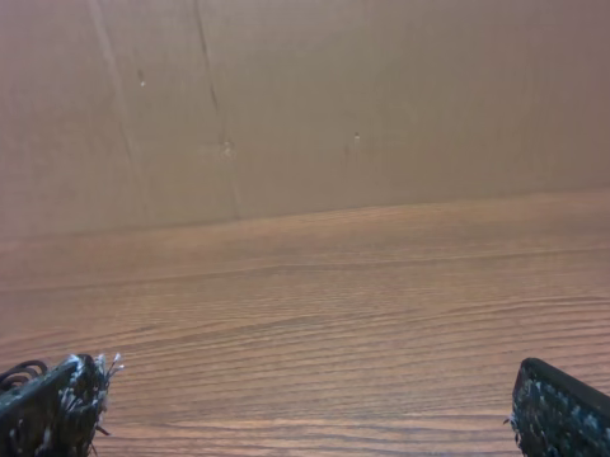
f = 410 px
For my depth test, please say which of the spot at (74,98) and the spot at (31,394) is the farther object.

the spot at (74,98)

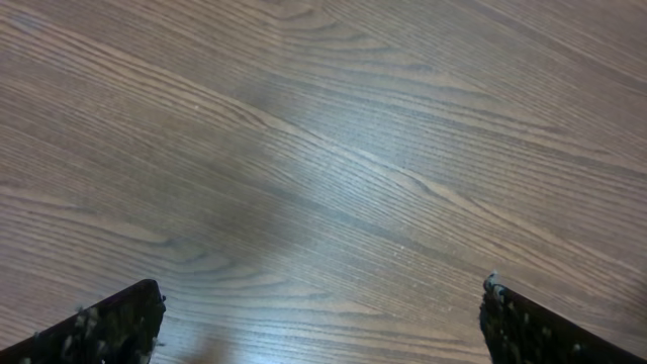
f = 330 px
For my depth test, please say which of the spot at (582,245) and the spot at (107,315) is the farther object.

the spot at (582,245)

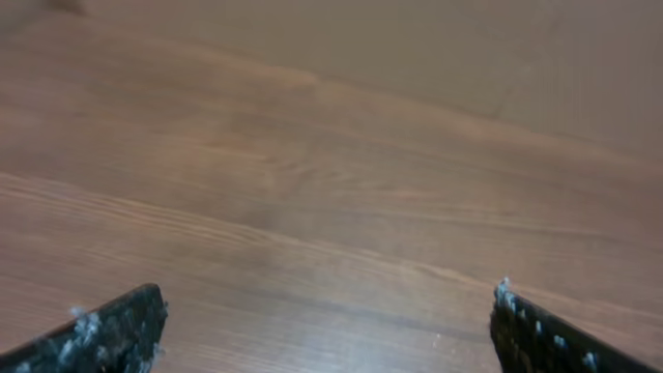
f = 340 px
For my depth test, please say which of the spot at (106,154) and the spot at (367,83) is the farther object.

the spot at (367,83)

